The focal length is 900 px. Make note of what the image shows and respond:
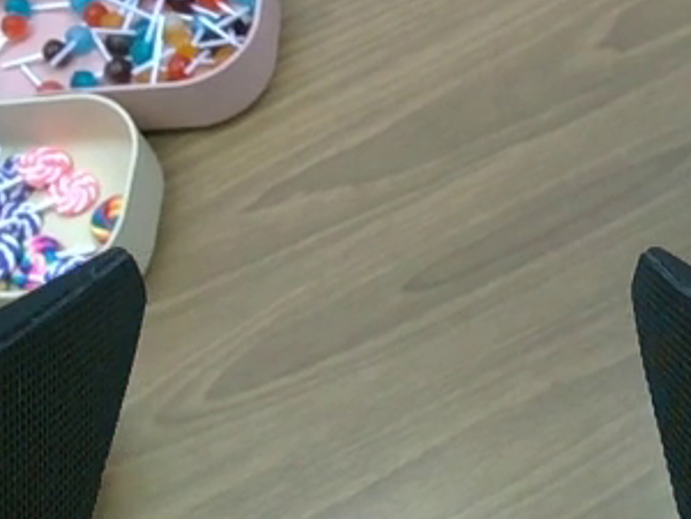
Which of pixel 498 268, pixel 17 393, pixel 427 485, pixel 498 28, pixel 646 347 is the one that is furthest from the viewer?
pixel 498 28

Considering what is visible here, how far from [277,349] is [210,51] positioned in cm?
16.1

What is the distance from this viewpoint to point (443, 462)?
14.38 inches

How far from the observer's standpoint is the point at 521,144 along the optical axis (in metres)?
0.417

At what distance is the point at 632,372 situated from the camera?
1.190 ft

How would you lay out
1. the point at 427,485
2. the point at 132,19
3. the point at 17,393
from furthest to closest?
the point at 132,19, the point at 427,485, the point at 17,393

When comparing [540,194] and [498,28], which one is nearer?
[540,194]

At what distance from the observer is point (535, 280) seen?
388 mm

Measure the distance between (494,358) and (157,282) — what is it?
159mm

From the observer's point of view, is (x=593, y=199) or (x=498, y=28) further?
(x=498, y=28)

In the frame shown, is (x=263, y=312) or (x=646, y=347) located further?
(x=263, y=312)

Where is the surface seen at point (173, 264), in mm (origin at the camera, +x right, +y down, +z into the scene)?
(-79, 1, 430)

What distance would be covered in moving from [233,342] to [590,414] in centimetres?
15.5

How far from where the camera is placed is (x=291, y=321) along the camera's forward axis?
405 mm

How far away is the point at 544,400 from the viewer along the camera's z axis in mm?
366

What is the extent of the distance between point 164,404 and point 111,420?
0.872 ft

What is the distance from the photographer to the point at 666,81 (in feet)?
1.359

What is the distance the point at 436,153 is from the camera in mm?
426

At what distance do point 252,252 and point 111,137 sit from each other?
9.2 cm

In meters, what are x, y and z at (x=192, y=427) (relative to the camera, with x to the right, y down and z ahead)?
(-0.064, 0.070, 0.395)

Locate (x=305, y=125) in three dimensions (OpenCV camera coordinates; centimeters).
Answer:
(-2.0, -6.7, 44.8)

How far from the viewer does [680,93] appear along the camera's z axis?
41.0cm

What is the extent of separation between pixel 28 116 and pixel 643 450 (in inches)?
12.64
